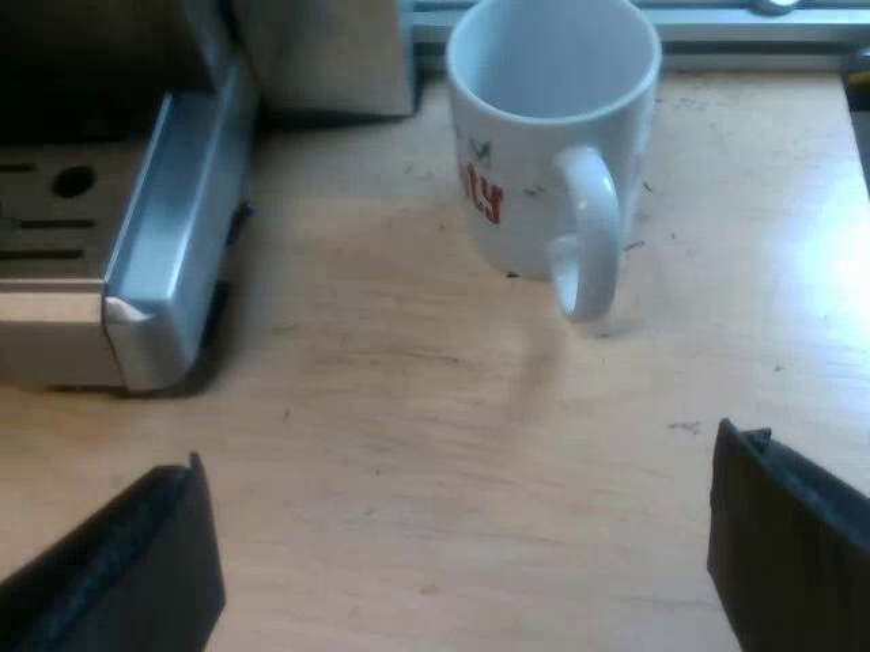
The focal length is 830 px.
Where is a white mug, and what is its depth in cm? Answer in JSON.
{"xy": [544, 136], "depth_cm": 30.5}
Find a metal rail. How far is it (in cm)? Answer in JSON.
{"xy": [721, 25], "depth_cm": 42.5}
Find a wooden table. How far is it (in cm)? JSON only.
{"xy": [408, 435], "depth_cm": 34.5}
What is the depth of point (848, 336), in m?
0.35
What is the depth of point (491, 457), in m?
0.34
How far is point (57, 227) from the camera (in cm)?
34.2
